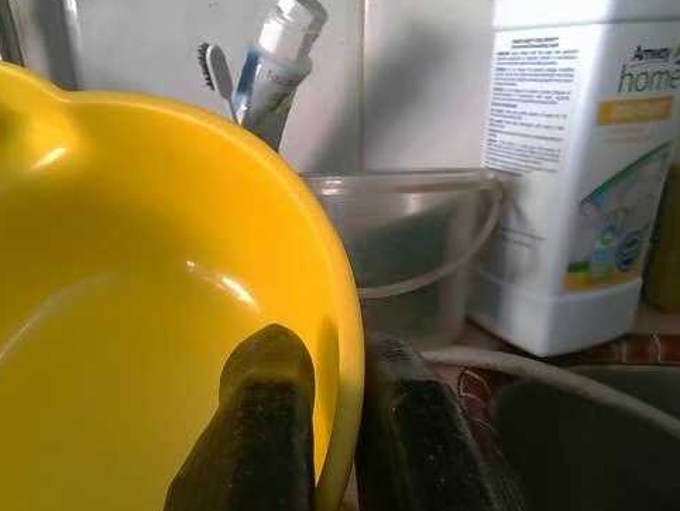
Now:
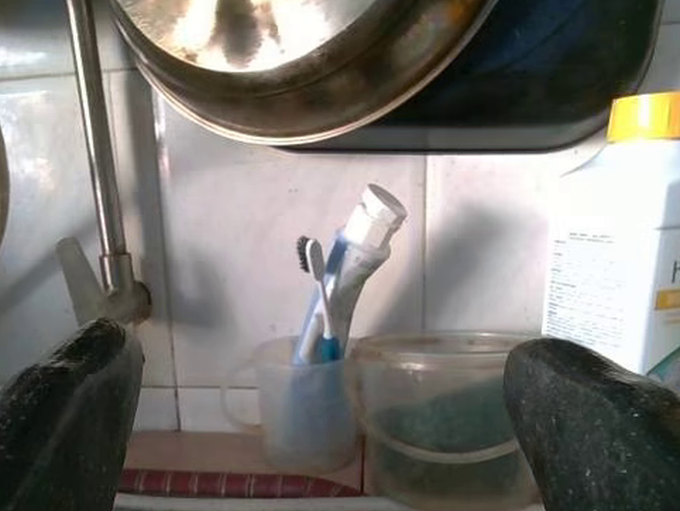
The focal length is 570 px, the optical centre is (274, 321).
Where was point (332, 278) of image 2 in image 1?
[244, 98]
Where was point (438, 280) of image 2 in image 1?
[376, 112]
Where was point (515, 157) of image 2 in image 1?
out of view
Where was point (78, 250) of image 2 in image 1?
out of view
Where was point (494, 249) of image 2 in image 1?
[439, 74]
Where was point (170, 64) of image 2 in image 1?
out of view
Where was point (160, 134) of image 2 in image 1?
out of view
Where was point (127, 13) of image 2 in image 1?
out of view
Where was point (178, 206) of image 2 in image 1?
[85, 27]
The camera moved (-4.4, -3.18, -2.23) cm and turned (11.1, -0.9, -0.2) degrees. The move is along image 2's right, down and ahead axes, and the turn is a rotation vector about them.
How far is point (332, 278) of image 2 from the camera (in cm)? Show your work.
In image 1: (244, 98)
Lens distortion: small
With the camera's turn undone = (244, 98) rotated by (-11.1, 0.9, 0.2) degrees = (255, 218)
Parallax in x = 255 - 332 = -77 px
Pixels from centre = 255 - 274 = -19 px
Depth = (focal length * move right - pixels from centre * move ahead) / parallax = (570 * (-4.4) - (-19) * (-2.23)) / (-77) = (-2508 - 42.37) / (-77) = -2550.37 / (-77) = 33.1 cm
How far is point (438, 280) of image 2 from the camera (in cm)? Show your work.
In image 1: (376, 112)
Lens distortion: small
With the camera's turn undone = (376, 112) rotated by (-11.1, 0.9, 0.2) degrees = (381, 230)
Parallax in x = 381 - 438 = -57 px
Pixels from centre = 381 - 274 = 107 px
Depth = (focal length * move right - pixels from centre * move ahead) / parallax = (570 * (-4.4) - 107 * (-2.23)) / (-57) = (-2508 - (-238.61)) / (-57) = -2269.39 / (-57) = 39.8 cm
